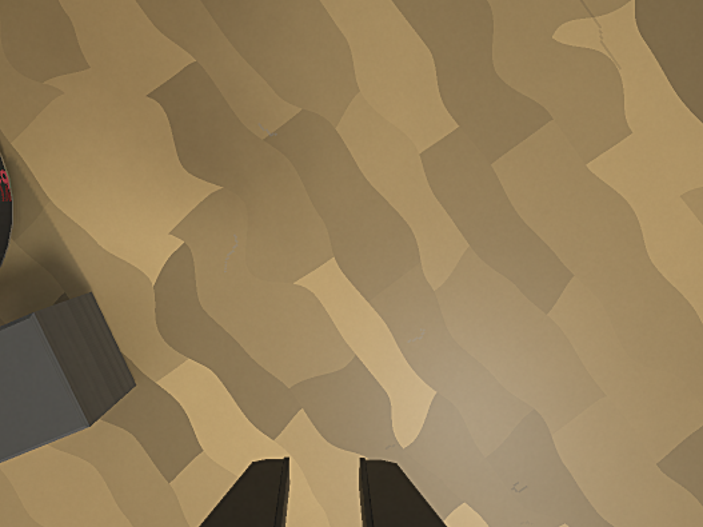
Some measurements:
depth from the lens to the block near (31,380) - 0.138 m
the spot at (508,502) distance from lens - 0.184 m
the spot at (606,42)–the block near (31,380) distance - 0.200 m
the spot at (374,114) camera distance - 0.168 m
